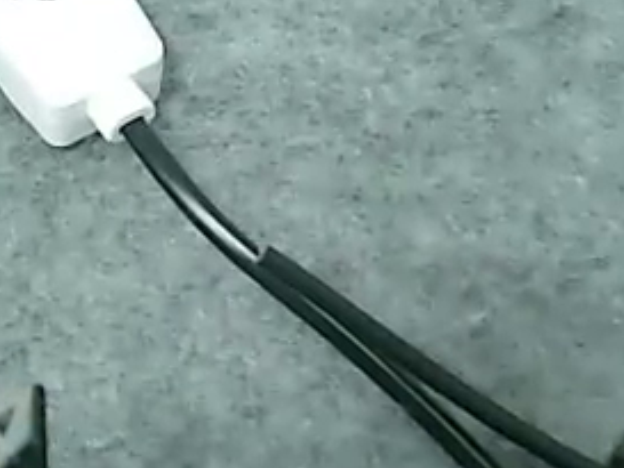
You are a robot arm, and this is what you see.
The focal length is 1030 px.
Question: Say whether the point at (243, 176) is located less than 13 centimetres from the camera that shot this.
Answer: No.

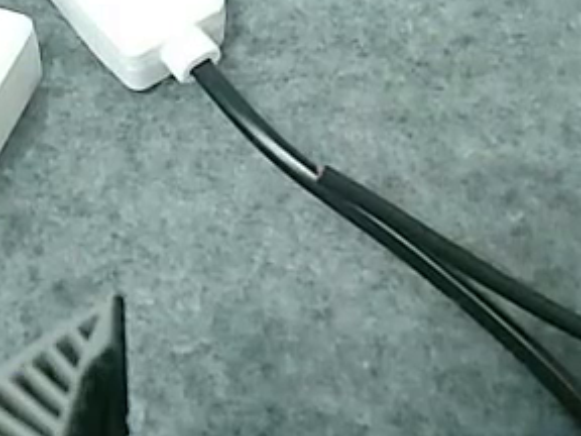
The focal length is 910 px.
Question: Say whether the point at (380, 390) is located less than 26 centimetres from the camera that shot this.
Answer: Yes.

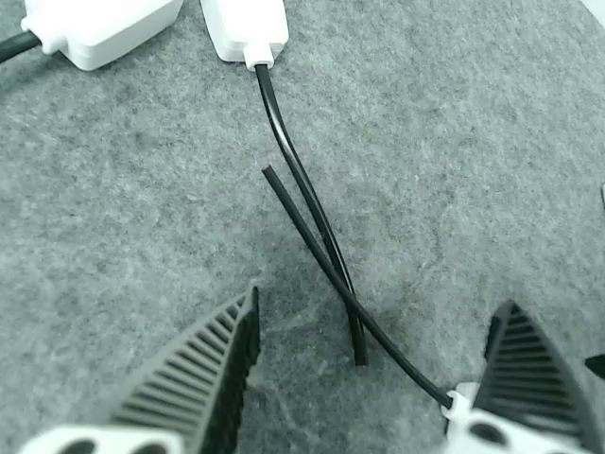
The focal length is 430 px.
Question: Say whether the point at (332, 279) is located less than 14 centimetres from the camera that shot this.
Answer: No.

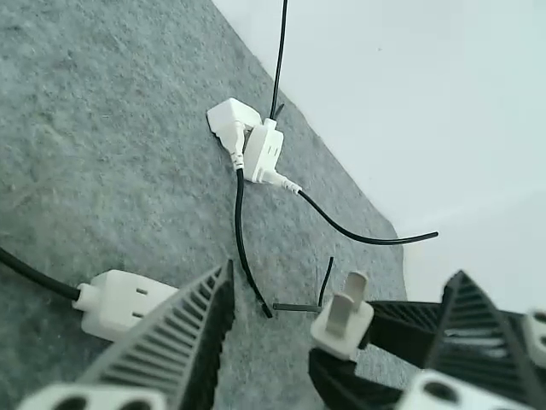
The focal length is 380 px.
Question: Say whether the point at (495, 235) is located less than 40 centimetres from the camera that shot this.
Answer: No.

